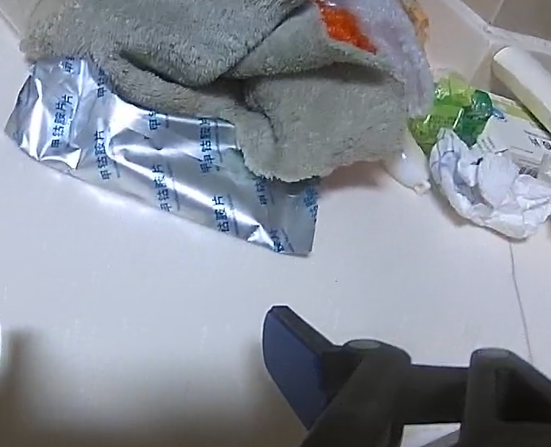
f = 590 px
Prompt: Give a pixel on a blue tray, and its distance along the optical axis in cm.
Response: Blue tray not visible

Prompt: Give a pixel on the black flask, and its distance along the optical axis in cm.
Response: Not in this picture

